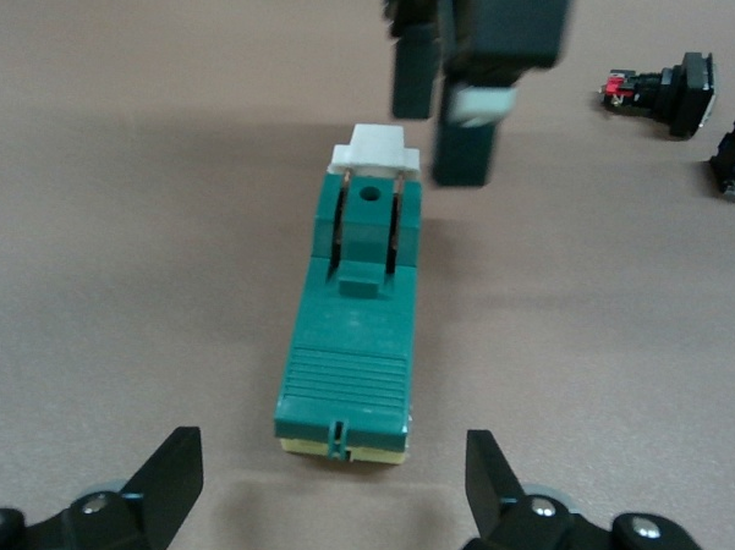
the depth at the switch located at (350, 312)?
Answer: 17.4 centimetres.
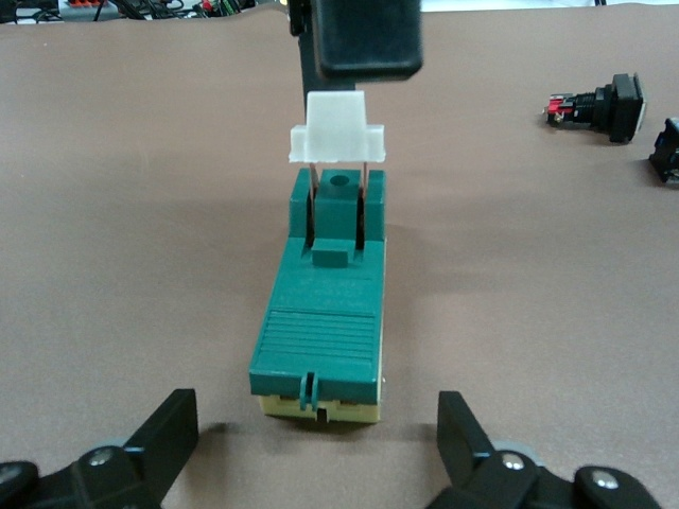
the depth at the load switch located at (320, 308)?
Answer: 15.3 centimetres.
